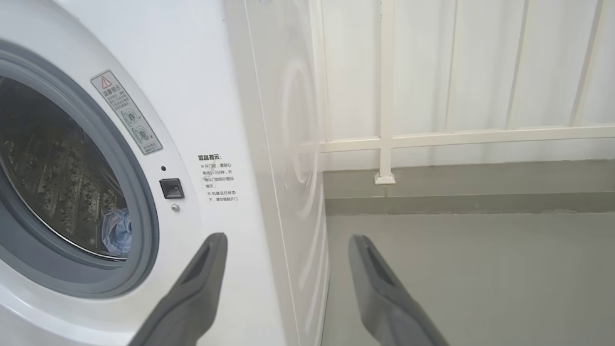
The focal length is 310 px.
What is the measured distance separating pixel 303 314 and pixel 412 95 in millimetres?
989

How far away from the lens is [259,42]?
292mm

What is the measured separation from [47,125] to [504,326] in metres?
1.038

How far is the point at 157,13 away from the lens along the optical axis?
230 mm

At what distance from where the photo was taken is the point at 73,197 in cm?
61.3

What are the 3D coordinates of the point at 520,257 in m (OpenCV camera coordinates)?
(0.565, 0.226, 0.837)

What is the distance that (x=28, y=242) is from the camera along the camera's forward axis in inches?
16.46

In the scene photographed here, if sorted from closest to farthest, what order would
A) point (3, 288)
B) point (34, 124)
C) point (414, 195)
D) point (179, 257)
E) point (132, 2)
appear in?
point (132, 2), point (179, 257), point (3, 288), point (34, 124), point (414, 195)

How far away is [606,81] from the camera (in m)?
1.080

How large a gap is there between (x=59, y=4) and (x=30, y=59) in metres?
0.079

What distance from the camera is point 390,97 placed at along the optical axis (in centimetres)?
115.5

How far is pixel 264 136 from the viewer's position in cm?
29.4

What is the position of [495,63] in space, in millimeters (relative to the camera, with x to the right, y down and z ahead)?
(618, -357, 1125)

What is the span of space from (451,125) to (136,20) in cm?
116.2

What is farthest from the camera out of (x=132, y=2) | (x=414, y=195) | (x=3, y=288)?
(x=414, y=195)

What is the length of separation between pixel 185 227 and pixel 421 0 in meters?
1.115

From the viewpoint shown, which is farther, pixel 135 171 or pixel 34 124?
pixel 34 124

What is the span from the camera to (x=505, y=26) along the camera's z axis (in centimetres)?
108.6

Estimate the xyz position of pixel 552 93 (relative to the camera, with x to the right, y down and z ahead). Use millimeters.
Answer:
(807, -258, 1115)

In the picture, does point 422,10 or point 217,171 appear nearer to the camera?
point 217,171

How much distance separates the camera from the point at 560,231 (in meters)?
0.935

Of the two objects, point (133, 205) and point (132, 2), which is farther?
point (133, 205)

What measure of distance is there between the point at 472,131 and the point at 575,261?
523mm
